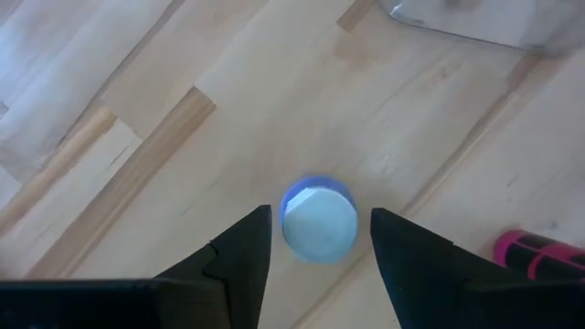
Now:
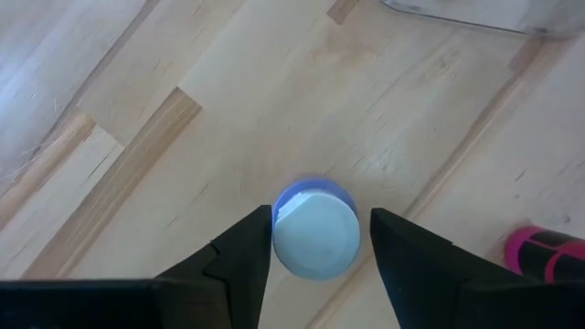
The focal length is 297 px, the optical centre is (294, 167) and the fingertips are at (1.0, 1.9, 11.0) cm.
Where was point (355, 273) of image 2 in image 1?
[356, 262]
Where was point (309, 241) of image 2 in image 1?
[314, 228]
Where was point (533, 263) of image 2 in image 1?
[518, 262]
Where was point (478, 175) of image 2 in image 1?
[472, 180]
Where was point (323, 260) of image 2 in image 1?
[325, 247]
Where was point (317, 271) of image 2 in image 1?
[320, 256]
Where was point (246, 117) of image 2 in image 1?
[257, 116]
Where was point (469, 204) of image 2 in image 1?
[463, 206]
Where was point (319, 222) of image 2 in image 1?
[323, 213]
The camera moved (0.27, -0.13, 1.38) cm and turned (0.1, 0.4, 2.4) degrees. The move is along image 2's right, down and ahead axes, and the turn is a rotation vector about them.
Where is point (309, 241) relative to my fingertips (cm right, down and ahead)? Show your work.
In image 1: (314, 228)
Lens distortion: small
Corrected for the turn = (314, 228) rotated by (-0.1, -0.4, -2.4) degrees = (314, 228)
Disparity in y = 228 - 241 = -13 px
Pixels from centre = 228 - 167 = 61 px
Depth = (focal length · move down - pixels from centre · move ahead) / disparity = (297 · (-0.13) - 61 · 1.38) / (-13) = (-38.61 - 84.18) / (-13) = -122.79 / (-13) = 9.4 cm
Right of the camera = (x - centre x) · depth / focal length = (309 - 294) · 9.4 / 297 = 0.5 cm
Down from the camera = (y - centre y) · depth / focal length = (241 - 167) · 9.4 / 297 = 2.3 cm
From the fingertips = (right, down, depth) - fingertips = (0.5, 2.3, 9.4) - (1.0, 1.9, 11.0) = (-0.5, 0.4, -1.6) cm
Between the fingers? yes
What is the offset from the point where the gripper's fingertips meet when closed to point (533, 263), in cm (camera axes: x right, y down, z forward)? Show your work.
In image 1: (518, 262)
Lens distortion: small
Corrected for the turn = (518, 262) rotated by (-0.1, -0.4, -2.4) degrees = (519, 253)
Disparity in x = 519 - 533 = -14 px
Pixels from centre = 519 - 294 = 225 px
Depth = (focal length · move right - pixels from centre · move ahead) / disparity = (297 · 0.27 - 225 · 1.38) / (-14) = (80.19 - 310.5) / (-14) = -230.31 / (-14) = 16.5 cm
Right of the camera ≈ 13.5 cm
Down from the camera ≈ 5.4 cm
From the fingertips = (right, down, depth) - fingertips = (13.5, 5.4, 16.5) - (1.0, 1.9, 11.0) = (12.5, 3.5, 5.5) cm
Between the fingers? no
